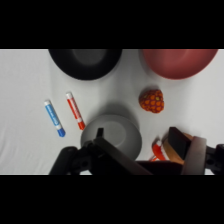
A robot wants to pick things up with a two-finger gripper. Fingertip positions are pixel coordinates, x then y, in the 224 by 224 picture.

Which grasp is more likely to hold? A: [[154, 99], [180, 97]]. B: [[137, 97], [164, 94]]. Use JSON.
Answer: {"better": "B", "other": "finger_hits_object"}

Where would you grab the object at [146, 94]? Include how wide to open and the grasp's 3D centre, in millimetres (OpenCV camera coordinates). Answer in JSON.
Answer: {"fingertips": [[142, 113], [160, 85]], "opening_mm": 88, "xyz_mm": [108, -38, 335]}

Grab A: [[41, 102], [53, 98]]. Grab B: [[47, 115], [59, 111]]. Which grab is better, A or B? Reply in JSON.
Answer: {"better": "B", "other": "off_balance"}

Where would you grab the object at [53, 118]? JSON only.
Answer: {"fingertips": [[50, 120], [61, 117]]}

